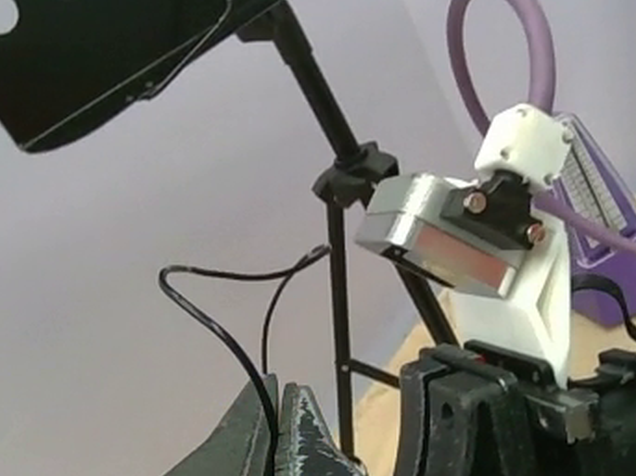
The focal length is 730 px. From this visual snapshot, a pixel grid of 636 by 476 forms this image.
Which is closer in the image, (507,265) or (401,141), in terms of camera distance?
(507,265)

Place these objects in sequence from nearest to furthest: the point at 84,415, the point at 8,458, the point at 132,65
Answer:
the point at 132,65 → the point at 8,458 → the point at 84,415

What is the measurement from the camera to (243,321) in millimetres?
743

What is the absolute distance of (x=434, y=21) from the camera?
937mm

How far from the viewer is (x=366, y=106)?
896 mm

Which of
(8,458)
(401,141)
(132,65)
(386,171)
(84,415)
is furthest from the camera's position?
(401,141)

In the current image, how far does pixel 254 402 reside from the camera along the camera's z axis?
0.129m

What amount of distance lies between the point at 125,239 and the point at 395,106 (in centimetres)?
42.2

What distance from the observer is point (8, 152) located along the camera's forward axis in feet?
1.958

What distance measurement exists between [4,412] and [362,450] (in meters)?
0.343

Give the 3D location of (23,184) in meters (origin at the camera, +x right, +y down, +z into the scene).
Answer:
(-0.245, -0.044, 0.603)

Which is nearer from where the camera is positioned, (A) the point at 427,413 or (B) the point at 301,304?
(A) the point at 427,413

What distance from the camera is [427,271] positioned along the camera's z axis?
0.212 m

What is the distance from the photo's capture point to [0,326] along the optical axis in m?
0.583

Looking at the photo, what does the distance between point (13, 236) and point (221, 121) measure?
0.241 metres

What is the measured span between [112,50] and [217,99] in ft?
1.166

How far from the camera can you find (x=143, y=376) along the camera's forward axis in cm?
66.4

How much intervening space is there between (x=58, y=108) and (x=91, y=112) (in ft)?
0.054

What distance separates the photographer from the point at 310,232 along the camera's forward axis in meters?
0.810

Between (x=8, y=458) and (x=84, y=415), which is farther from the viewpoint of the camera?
(x=84, y=415)

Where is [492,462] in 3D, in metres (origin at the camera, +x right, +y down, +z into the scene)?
(0.048, 0.062, 0.194)

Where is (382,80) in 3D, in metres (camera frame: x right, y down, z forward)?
(0.081, -0.196, 0.918)

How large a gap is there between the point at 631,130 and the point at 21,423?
2.388 feet
